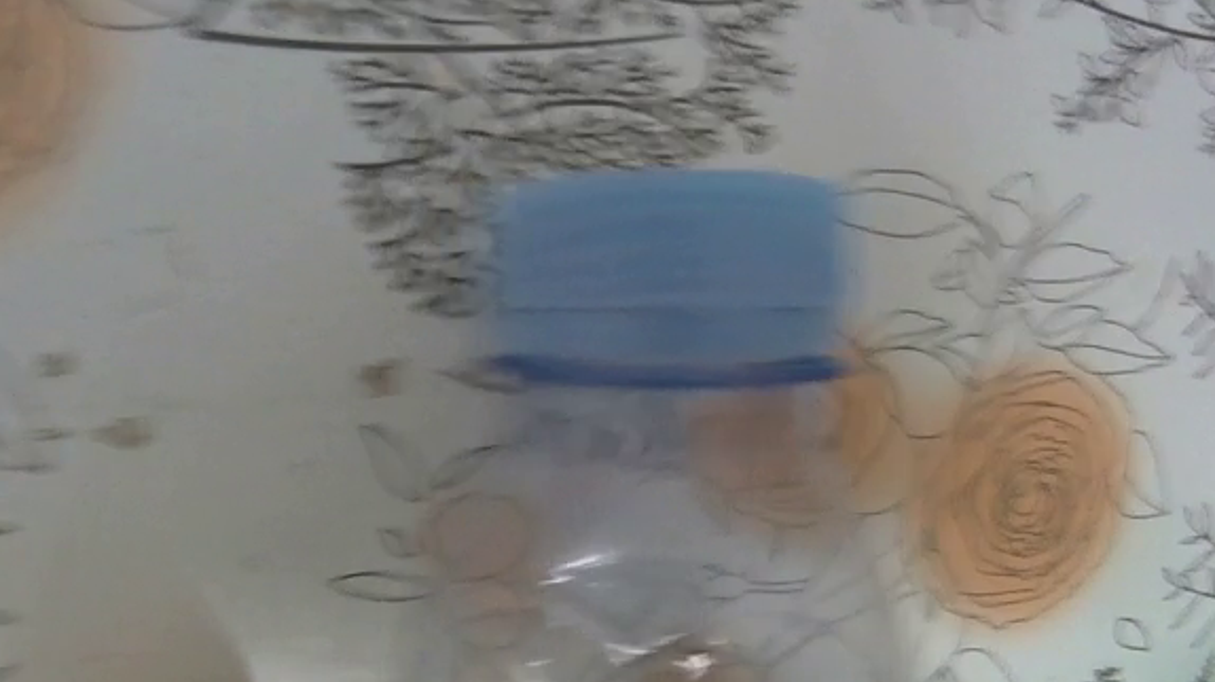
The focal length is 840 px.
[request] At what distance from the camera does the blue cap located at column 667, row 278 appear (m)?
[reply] 0.098 metres
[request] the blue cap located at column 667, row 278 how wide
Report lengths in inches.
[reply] 1.0 inches
